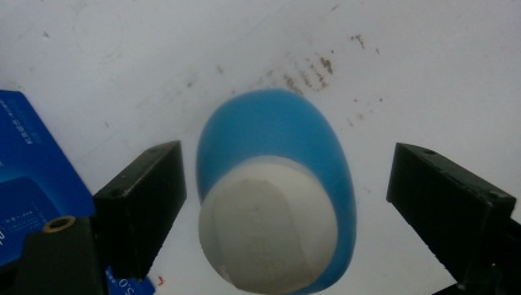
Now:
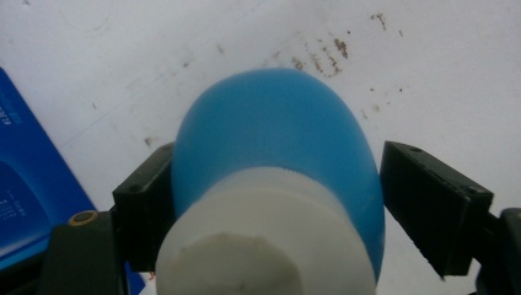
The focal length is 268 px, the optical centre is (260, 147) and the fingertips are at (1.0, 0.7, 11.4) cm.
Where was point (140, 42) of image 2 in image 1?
[148, 66]
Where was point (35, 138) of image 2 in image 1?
[52, 155]
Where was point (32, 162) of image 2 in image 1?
[51, 177]
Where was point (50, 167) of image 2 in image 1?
[67, 182]
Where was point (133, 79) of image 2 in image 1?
[142, 99]
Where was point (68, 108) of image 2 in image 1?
[82, 127]
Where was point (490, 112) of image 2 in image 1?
[460, 116]
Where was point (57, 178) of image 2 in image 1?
[73, 192]
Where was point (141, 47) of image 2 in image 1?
[150, 70]
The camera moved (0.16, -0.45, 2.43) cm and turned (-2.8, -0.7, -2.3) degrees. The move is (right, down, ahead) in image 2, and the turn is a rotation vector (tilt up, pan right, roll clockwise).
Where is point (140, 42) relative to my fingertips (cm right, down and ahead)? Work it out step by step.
Same point in image 1: (148, 66)
Lens distortion: small
With the camera's turn undone = (148, 66) rotated by (2.8, 0.7, 2.3) degrees = (154, 47)
Parallax in x = 154 - 140 = 14 px
Pixels from centre = 154 - 260 = -106 px
Depth = (focal length * move right - pixels from centre * move ahead) / parallax = (268 * 0.16 - (-106) * 2.43) / 14 = (42.88 - (-257.58)) / 14 = 300.46 / 14 = 21.5 cm
Right of the camera = (x - centre x) * depth / focal length = (140 - 260) * 21.5 / 268 = -9.6 cm
Down from the camera = (y - centre y) * depth / focal length = (42 - 147) * 21.5 / 268 = -8.4 cm
Offset = (right, down, depth) - fingertips = (-9.6, -8.4, 21.5) - (1.0, 0.7, 11.4) = (-10.6, -9.1, 10.1) cm
Between the fingers? no
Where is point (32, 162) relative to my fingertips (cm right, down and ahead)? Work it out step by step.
Same point in image 1: (51, 177)
Lens distortion: small
With the camera's turn undone = (51, 177) rotated by (2.8, 0.7, 2.3) degrees = (56, 155)
Parallax in x = 56 - 32 = 24 px
Pixels from centre = 56 - 260 = -204 px
Depth = (focal length * move right - pixels from centre * move ahead) / parallax = (268 * 0.16 - (-204) * 2.43) / 24 = (42.88 - (-495.72)) / 24 = 538.6 / 24 = 22.4 cm
Right of the camera ~ -19.3 cm
Down from the camera ~ 1.3 cm
Offset = (right, down, depth) - fingertips = (-19.3, 1.3, 22.4) - (1.0, 0.7, 11.4) = (-20.3, 0.6, 11.0) cm
Between the fingers? no
